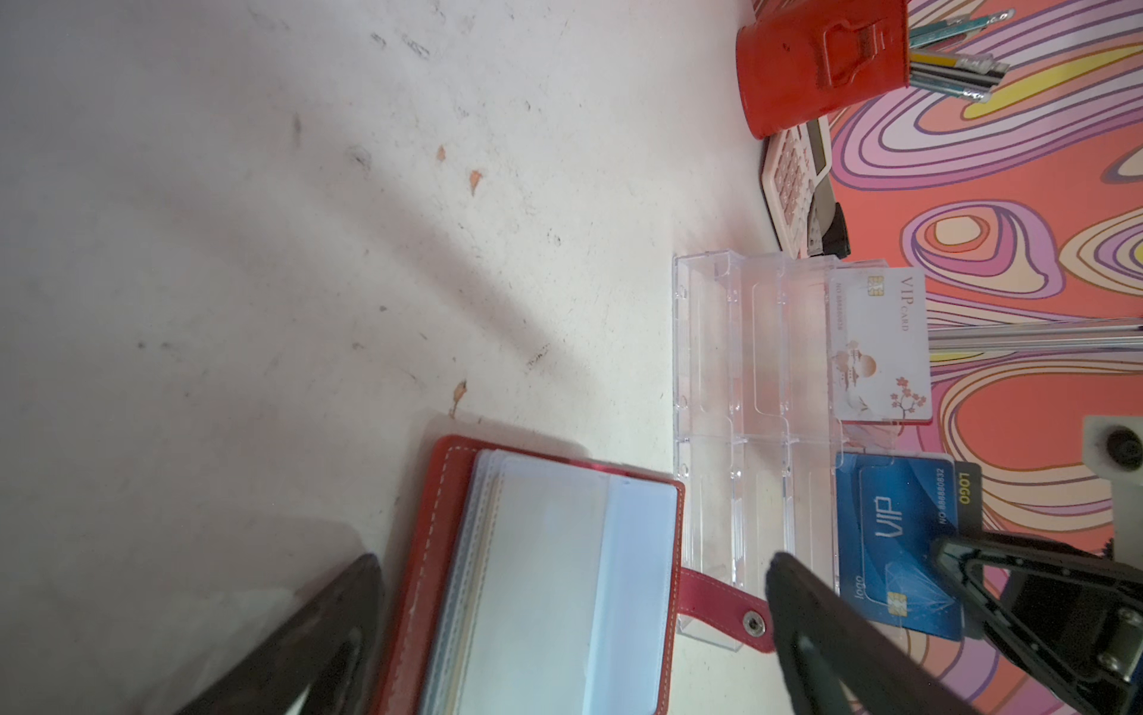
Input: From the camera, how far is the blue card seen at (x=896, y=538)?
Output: 0.244 metres
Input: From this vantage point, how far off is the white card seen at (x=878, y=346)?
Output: 0.266 metres
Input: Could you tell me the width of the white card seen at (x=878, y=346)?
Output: 0.063 metres
